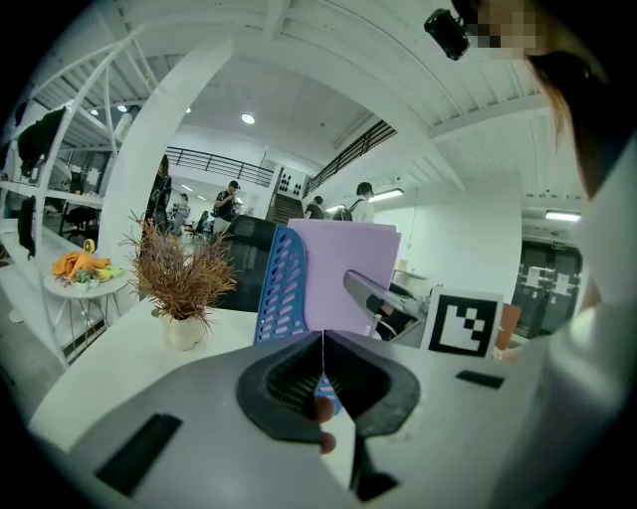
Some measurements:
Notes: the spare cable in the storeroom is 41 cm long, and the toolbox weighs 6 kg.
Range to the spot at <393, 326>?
About 0.15 meters
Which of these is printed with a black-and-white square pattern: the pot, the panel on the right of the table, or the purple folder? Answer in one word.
Panel
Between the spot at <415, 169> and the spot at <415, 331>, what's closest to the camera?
The spot at <415, 331>
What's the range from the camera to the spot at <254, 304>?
About 0.86 meters
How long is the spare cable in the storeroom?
41 cm
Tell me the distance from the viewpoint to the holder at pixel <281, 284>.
About 0.30 meters
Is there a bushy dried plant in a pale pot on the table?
Yes, a bushy brown dried plant stands in a pale pot on the table.
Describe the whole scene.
A gripper with dark jaws reaches over a pale table in a bright white indoor space with an upper level. A dried plant, a blue slotted object and a light purple sheet or folder are on the table, near a panel with a black-and-white pattern. Several people are in the background, and part of a person is close by on the right.
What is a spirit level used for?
A spirit level is used to check whether a surface is perfectly horizontal or vertical.
